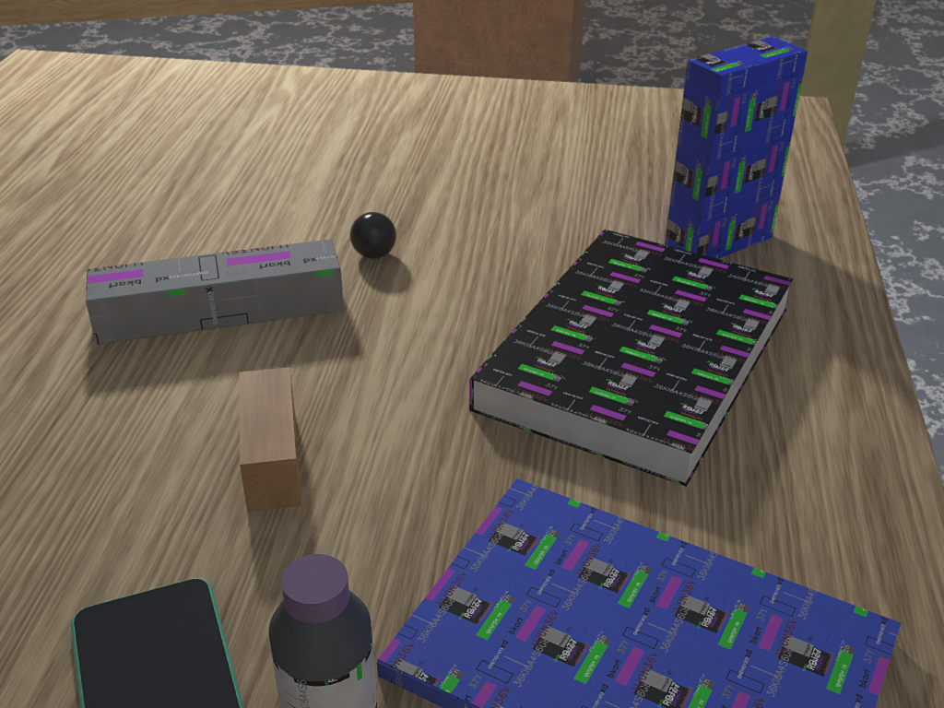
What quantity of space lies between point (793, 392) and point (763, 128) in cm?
22.5

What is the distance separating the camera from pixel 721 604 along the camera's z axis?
60.9cm

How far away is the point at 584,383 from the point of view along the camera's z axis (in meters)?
0.743

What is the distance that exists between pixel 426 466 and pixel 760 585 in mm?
222

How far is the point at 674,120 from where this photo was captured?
115.3 centimetres

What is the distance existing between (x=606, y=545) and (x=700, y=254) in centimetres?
31.9

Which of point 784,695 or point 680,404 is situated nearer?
point 784,695

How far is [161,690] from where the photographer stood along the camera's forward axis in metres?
0.568

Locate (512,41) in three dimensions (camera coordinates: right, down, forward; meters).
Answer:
(0.084, -0.657, 2.326)

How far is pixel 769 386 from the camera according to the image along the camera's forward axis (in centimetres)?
78.9

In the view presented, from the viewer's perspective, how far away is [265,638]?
1.985ft

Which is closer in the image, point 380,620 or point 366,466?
point 380,620

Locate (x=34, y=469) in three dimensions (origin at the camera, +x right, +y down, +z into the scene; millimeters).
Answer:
(-282, 75, 714)

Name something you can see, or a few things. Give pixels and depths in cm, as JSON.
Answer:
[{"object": "block", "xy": [268, 440], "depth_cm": 67.9}, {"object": "bottle", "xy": [322, 639], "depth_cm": 50.0}]

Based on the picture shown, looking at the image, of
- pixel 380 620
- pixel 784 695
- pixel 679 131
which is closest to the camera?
pixel 784 695

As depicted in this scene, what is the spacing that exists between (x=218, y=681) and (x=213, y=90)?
0.797 metres

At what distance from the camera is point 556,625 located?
1.958ft

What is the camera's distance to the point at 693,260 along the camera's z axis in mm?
872
